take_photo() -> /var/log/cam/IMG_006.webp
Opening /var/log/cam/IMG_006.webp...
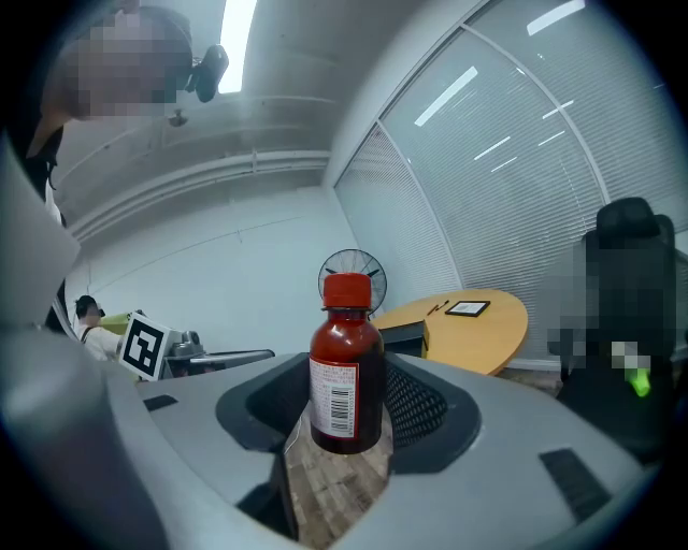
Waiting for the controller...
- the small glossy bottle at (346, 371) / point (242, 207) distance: 2.34 meters.
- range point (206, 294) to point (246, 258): 0.60 meters.
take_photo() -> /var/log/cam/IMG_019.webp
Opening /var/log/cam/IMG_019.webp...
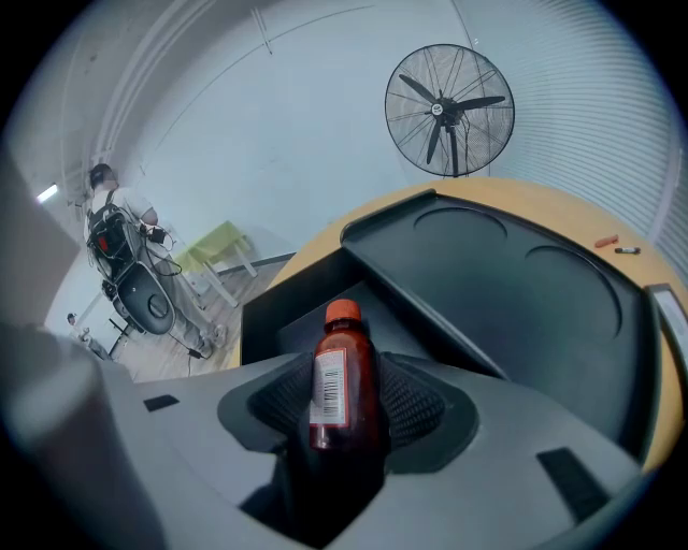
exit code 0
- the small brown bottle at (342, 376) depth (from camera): 0.08 meters.
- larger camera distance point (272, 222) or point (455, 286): Point (272, 222).
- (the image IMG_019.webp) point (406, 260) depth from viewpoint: 0.12 meters.
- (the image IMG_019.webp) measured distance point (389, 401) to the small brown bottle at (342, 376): 0.03 meters.
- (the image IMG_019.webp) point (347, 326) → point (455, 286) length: 0.07 meters.
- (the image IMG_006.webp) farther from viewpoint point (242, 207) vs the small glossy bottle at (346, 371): Point (242, 207).
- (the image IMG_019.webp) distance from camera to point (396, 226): 0.16 meters.
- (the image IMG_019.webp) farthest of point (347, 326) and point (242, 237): Point (242, 237).
